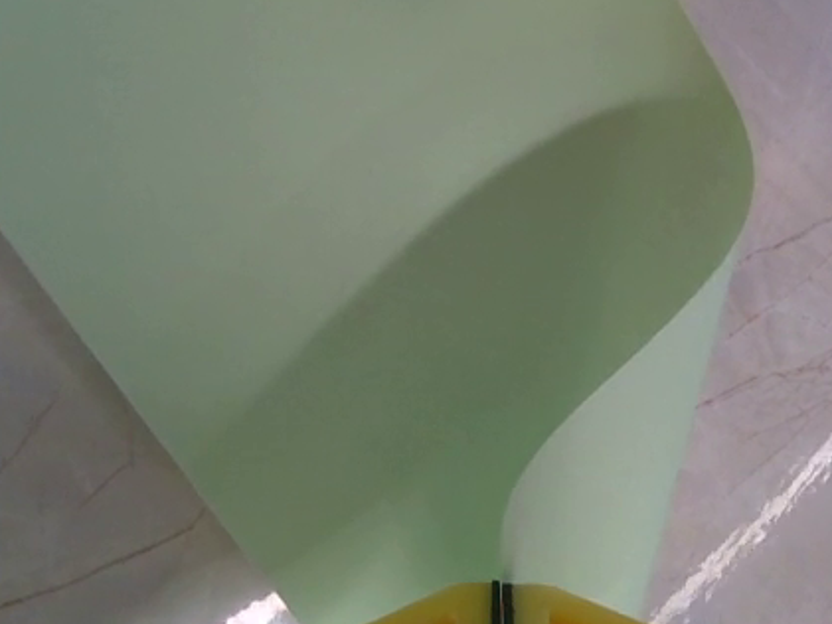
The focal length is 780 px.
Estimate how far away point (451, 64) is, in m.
0.11
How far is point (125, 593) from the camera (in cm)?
10.0
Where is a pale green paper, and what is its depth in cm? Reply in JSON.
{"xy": [370, 196], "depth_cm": 10.6}
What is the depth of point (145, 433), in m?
0.10
